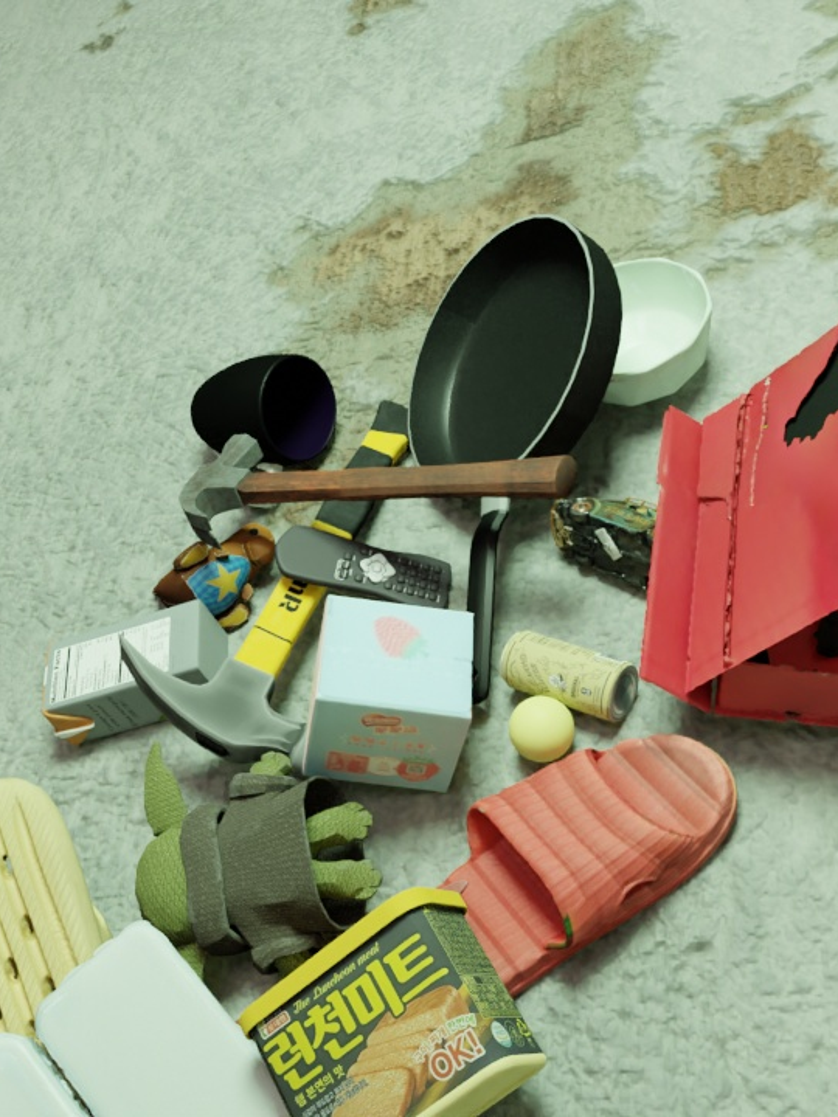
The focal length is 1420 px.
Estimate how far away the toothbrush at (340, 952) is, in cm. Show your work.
Edges: (238, 1018), (457, 892)
Physical size across the line of sight ≈ 14.4 cm
Size in the image = √((457 − 238)² + (1018 − 892)²) = 253 px
Depth = focal length × physical size ÷ size in the image = 1420 × 14.4 ÷ 253 = 80.8 cm
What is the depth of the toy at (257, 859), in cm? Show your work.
Edges: (136, 871), (379, 873)
Physical size across the line of sight ≈ 14.7 cm
Size in the image = √((379 − 136)² + (873 − 871)²) = 243 px
Depth = focal length × physical size ÷ size in the image = 1420 × 14.7 ÷ 243 = 85.9 cm
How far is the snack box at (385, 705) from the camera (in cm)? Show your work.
Edges: (401, 603), (377, 786)
Physical size across the line of sight ≈ 11.3 cm
Size in the image = √((401 − 377)² + (786 − 603)²) = 185 px
Depth = focal length × physical size ÷ size in the image = 1420 × 11.3 ÷ 185 = 86.7 cm
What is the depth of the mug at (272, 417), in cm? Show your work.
Edges: (191, 410), (336, 410)
Physical size across the line of sight ≈ 11.4 cm
Size in the image = 336 − 191 = 145 px
Depth = focal length × physical size ÷ size in the image = 1420 × 11.4 ÷ 145 = 111.6 cm
